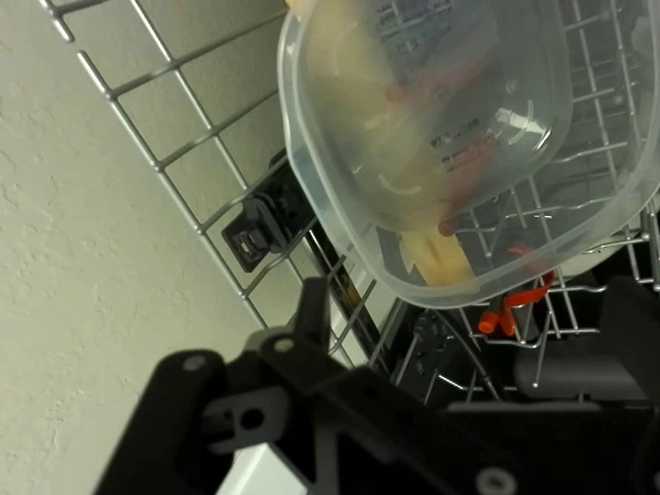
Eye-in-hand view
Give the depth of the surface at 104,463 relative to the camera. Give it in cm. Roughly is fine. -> 36 cm
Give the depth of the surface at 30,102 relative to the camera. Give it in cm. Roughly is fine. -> 35 cm
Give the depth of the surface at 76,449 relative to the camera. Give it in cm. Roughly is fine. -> 35 cm
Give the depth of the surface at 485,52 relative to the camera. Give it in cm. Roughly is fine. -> 27 cm
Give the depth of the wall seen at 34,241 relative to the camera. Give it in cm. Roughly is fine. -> 34 cm
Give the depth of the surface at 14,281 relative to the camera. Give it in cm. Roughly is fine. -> 33 cm
